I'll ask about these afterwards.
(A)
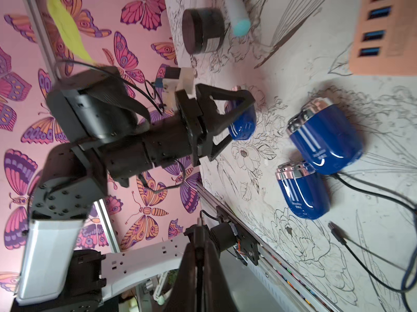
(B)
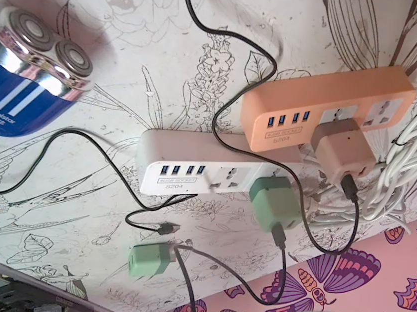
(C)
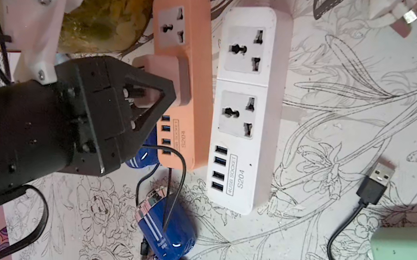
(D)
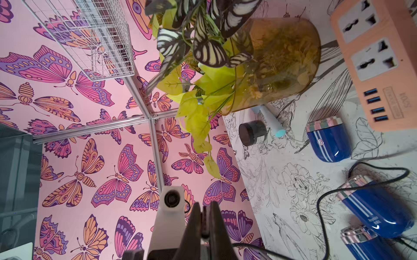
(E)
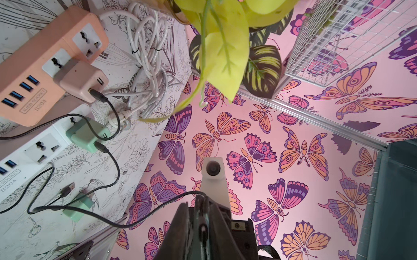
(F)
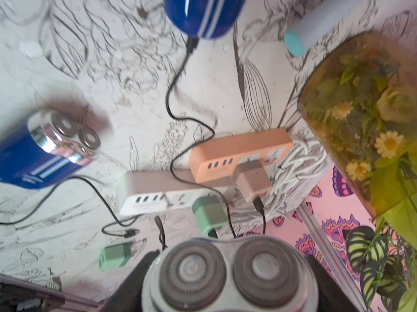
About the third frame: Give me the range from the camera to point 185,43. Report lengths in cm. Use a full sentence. The distance from the camera to point 185,43 comes out to 29.5 centimetres.
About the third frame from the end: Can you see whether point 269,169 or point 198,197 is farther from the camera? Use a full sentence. From the camera's viewpoint, the farther of point 269,169 and point 198,197 is point 198,197.
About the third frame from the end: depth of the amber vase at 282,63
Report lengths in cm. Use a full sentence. Seen from the camera, the amber vase at 282,63 lies at a depth of 24.5 centimetres.
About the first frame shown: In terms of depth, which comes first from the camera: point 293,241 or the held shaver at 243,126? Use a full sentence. Looking at point 293,241 and the held shaver at 243,126, what sits nearer the lens is the held shaver at 243,126.
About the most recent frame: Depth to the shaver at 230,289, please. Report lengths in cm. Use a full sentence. The camera depth at the shaver at 230,289 is 6.6 centimetres.
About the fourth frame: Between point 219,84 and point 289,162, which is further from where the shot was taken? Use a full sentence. Comparing how far point 289,162 and point 219,84 are from the camera, the farther is point 289,162.
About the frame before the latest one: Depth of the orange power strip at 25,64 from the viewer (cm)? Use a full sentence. From where the picture was taken, the orange power strip at 25,64 is about 15.6 centimetres away.
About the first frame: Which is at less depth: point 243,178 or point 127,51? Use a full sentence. Point 243,178 and point 127,51 differ in depth, and the closer of them is point 243,178.
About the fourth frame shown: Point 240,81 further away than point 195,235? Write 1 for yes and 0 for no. 1
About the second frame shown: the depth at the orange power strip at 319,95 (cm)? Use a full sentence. The distance from the camera to the orange power strip at 319,95 is 27.1 centimetres.
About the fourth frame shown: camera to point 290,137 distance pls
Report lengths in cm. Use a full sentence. From where the picture was taken, point 290,137 is about 35.8 centimetres away.
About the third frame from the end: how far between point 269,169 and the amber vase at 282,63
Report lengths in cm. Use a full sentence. The direct distance between point 269,169 and the amber vase at 282,63 works out to 32.9 centimetres.
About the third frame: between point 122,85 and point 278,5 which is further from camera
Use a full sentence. Between point 122,85 and point 278,5, the object deeper in the scene is point 278,5.
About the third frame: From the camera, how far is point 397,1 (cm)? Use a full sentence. The z-distance from the camera to point 397,1 is 19.7 centimetres.
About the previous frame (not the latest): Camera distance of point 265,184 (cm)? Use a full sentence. Looking through the camera, point 265,184 is about 70.4 centimetres away.
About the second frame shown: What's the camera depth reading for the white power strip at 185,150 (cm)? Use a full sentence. The z-distance from the camera to the white power strip at 185,150 is 29.2 centimetres.
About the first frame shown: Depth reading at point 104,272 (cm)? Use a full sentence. In camera coordinates, point 104,272 has a depth of 34.0 centimetres.
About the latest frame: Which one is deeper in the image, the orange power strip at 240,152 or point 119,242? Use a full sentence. When point 119,242 and the orange power strip at 240,152 are compared by camera distance, the farther is point 119,242.
